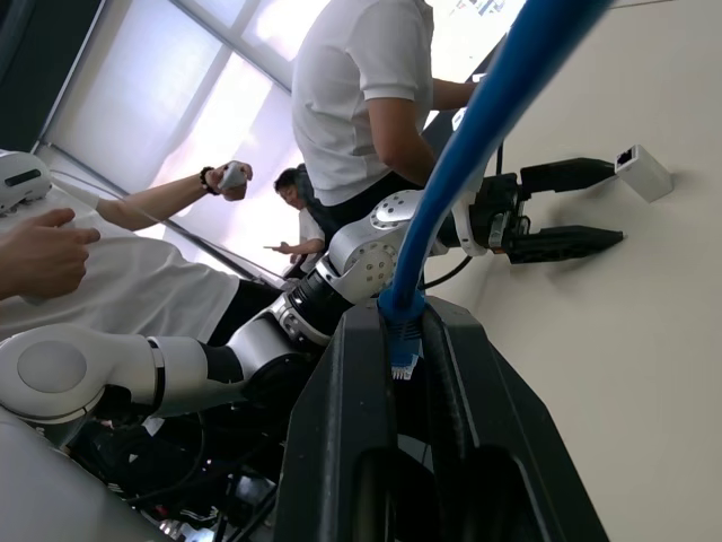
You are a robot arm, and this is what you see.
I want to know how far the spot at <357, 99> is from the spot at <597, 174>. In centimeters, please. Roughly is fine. About 60 cm.
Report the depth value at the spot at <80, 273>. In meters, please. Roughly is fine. About 0.67 m.
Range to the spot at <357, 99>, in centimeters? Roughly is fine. About 86 cm.
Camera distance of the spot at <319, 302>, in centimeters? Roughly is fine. About 37 cm.
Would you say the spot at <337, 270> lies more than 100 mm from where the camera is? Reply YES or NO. YES.
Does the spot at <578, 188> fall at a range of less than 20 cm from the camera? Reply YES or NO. NO.
